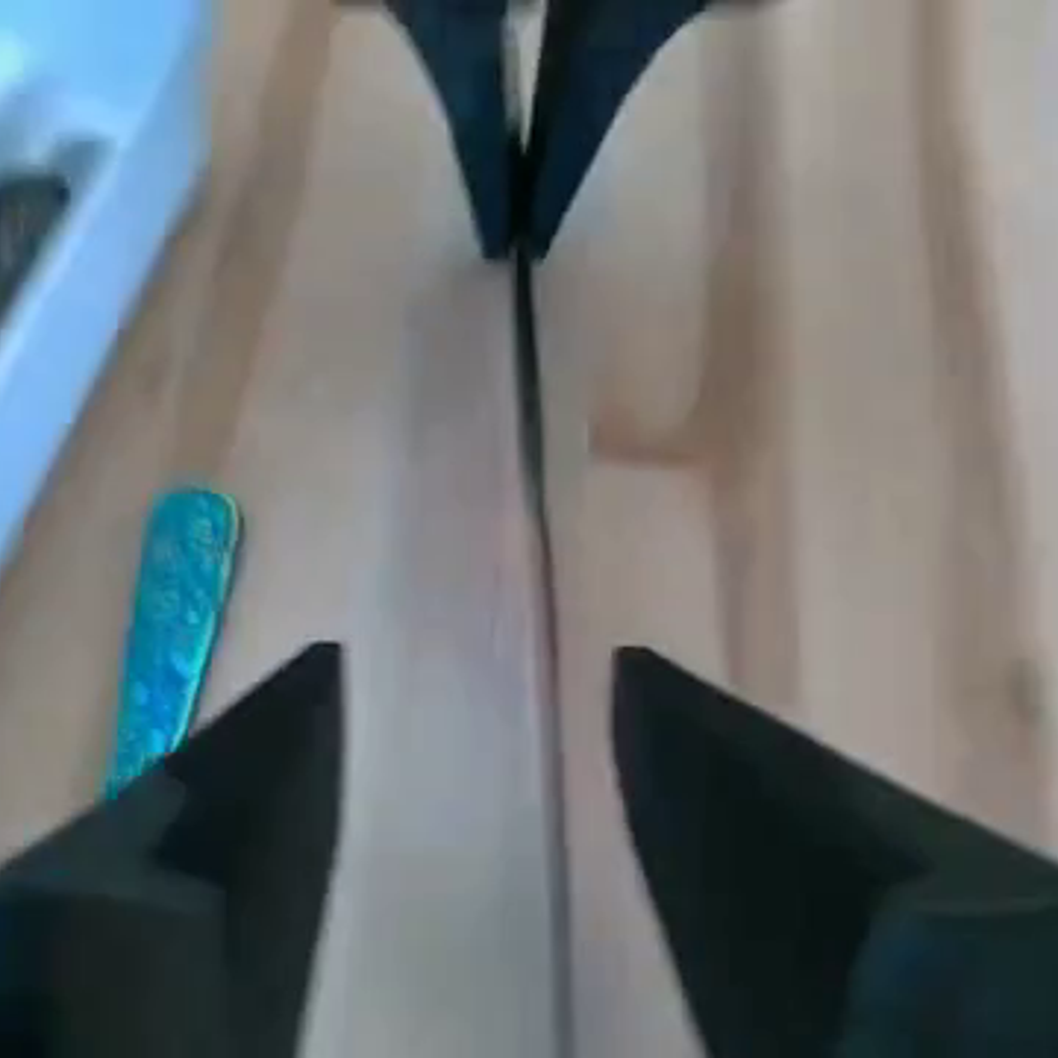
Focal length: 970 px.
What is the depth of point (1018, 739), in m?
0.177
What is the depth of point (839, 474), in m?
0.200
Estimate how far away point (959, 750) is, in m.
0.176
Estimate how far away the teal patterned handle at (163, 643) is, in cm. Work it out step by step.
Actual size ≈ 1.6 cm
Opposite edges: (129, 636), (210, 653)
Apparent size = √((210 - 129)² + (653 - 636)²) = 83 px
Depth = focal length · actual size / apparent size = 970 · 1.6 / 83 = 18.7 cm
